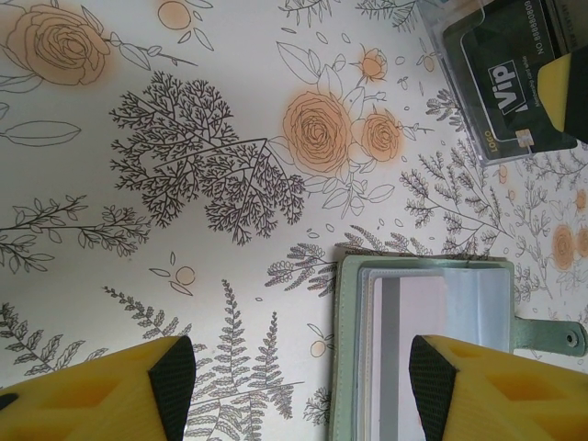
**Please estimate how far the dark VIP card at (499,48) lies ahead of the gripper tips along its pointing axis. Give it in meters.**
About 0.152 m, forward only.

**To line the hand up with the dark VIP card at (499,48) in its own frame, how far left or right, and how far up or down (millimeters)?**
You'd move 111 mm right and 72 mm up.

